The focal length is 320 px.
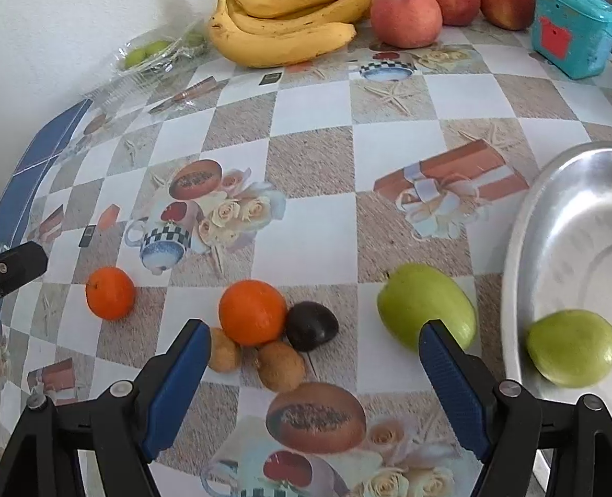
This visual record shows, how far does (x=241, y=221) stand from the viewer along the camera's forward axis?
0.709 feet

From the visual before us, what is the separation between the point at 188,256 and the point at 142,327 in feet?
0.20

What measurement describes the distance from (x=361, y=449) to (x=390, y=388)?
0.04 meters

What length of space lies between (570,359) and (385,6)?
0.31 meters

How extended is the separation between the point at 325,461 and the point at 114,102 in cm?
51.9

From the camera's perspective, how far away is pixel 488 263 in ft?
0.52

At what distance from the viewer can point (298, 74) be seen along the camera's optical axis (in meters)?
0.28

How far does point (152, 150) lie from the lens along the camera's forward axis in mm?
287

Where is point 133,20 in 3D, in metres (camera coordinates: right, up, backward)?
(-0.272, 0.351, -0.350)

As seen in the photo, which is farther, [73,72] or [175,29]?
[73,72]

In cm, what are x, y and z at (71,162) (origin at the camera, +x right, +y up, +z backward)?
(-31.9, 11.3, -33.9)

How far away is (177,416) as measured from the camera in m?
0.08

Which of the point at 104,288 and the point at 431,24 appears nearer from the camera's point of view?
the point at 104,288

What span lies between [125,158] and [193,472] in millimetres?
300

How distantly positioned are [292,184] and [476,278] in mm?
134

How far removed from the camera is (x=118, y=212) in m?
0.26

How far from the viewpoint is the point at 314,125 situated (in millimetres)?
235

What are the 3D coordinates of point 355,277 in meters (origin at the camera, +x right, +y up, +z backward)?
(0.028, -0.017, -0.178)

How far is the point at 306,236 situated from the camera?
0.20 metres

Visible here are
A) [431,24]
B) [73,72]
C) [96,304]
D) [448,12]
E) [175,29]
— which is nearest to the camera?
[96,304]

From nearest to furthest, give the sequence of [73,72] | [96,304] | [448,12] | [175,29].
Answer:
[96,304] < [448,12] < [175,29] < [73,72]

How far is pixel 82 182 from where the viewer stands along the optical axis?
1.006 ft

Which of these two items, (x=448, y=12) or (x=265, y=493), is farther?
(x=448, y=12)
